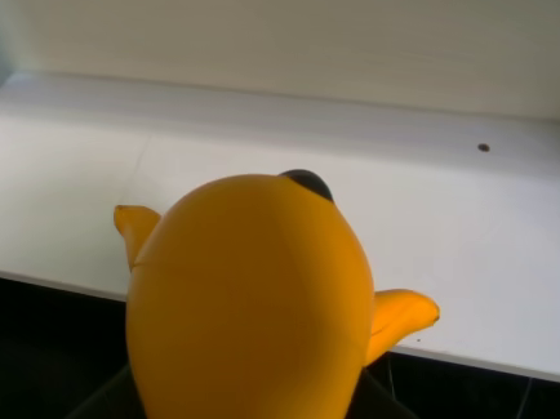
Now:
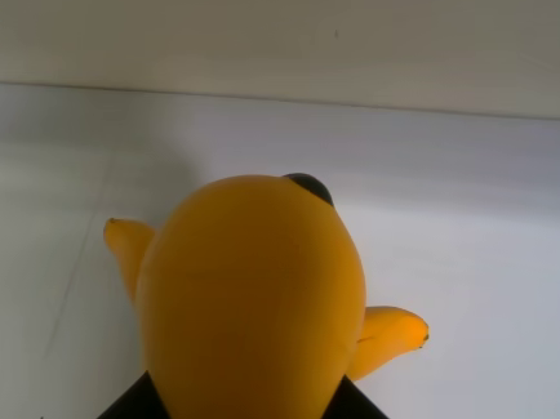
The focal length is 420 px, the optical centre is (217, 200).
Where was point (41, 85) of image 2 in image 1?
[105, 79]
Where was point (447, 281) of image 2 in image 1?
[369, 197]
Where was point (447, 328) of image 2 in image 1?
[366, 221]
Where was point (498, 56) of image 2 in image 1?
[403, 65]
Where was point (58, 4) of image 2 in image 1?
[131, 22]
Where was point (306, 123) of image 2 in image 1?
[286, 107]
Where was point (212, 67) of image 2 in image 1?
[225, 69]
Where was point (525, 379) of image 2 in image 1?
[411, 247]
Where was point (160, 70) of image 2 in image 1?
[191, 69]
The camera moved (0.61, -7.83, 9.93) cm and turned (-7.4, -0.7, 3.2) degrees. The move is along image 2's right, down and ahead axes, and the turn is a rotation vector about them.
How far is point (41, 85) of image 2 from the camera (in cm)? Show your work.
Same point in image 1: (105, 79)
Lens distortion: small
With the camera's turn undone = (105, 79) rotated by (7.4, 0.7, -3.2) degrees = (97, 25)
Disparity in y = 25 - 85 = -60 px
Pixels from centre = 25 - 200 = -175 px
Depth = (focal length × move down - pixels from centre × move ahead) / disparity = (420 × (-7.83) - (-175) × 9.93) / (-60) = (-3288.6 - (-1737.75)) / (-60) = -1550.85 / (-60) = 25.8 cm
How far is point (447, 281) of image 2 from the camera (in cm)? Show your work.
Same point in image 1: (369, 197)
Lens distortion: small
With the camera's turn undone = (369, 197) rotated by (7.4, 0.7, -3.2) degrees = (375, 133)
Disparity in y = 133 - 281 = -148 px
Pixels from centre = 133 - 200 = -67 px
Depth = (focal length × move down - pixels from centre × move ahead) / disparity = (420 × (-7.83) - (-67) × 9.93) / (-148) = (-3288.6 - (-665.31)) / (-148) = -2623.29 / (-148) = 17.7 cm
